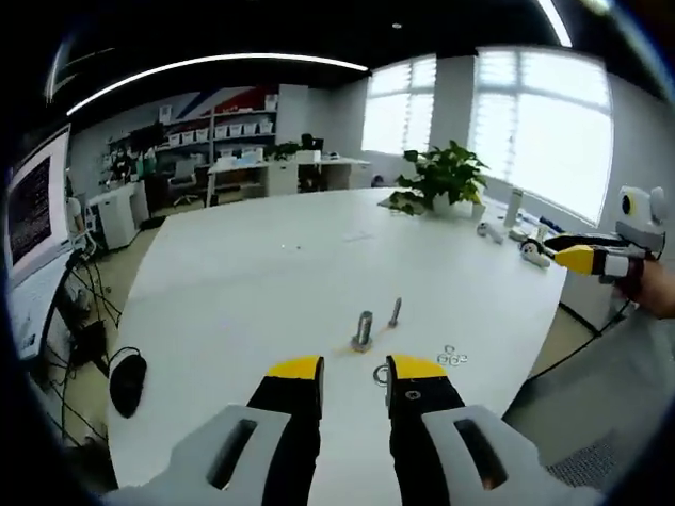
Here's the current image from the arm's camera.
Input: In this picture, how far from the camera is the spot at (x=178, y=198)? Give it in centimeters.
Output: Approx. 404.8cm.
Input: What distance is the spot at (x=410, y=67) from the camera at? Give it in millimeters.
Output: Approx. 2724mm.
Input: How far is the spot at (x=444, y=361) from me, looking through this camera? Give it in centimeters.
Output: Approx. 29.4cm.
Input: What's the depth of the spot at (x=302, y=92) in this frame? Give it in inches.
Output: Approx. 188.6in.
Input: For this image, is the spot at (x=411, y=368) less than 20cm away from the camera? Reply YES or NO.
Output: YES.
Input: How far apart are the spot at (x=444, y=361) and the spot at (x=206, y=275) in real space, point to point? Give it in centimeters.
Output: Approx. 53.2cm.
